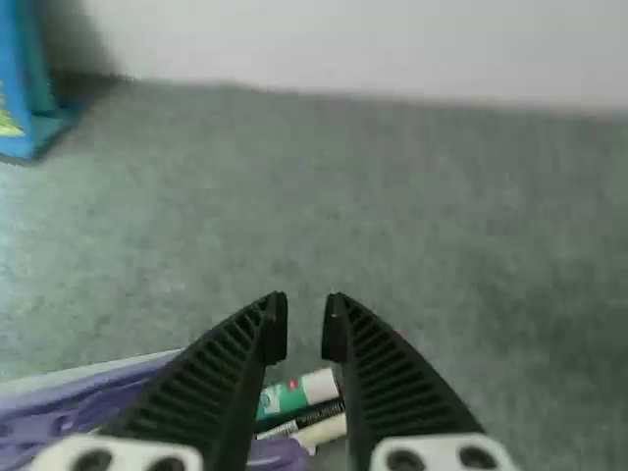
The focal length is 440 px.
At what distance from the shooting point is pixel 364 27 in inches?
15.11

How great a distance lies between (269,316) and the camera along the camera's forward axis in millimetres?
117

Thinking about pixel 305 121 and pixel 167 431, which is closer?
pixel 167 431

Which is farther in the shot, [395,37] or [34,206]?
[34,206]

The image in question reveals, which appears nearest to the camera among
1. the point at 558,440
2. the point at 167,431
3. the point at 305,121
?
the point at 167,431

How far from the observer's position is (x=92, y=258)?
39.7 cm

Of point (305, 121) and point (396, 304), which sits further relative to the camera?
point (305, 121)

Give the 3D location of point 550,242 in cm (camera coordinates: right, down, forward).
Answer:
(16.6, 0.5, 32.4)

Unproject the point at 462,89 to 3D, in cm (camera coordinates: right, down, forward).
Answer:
(12.7, -13.4, 40.5)

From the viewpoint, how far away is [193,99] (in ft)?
1.605

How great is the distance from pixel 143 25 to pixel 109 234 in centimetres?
21.3

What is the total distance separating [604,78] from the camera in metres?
0.356

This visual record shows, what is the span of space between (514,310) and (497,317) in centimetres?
1.2

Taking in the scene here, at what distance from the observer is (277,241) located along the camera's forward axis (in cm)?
37.0

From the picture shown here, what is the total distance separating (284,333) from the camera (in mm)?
122

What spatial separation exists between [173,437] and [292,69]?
0.417 m

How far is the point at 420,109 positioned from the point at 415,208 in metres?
0.115

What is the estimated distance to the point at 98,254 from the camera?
39.9 centimetres

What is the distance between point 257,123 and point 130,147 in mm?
138

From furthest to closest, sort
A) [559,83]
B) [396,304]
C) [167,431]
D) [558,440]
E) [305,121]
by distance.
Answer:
[305,121] > [559,83] > [396,304] > [558,440] > [167,431]

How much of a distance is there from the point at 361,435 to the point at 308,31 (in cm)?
39.0

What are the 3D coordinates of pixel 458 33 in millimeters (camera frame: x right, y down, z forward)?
(111, -166, 364)

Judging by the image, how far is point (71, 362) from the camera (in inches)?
13.76
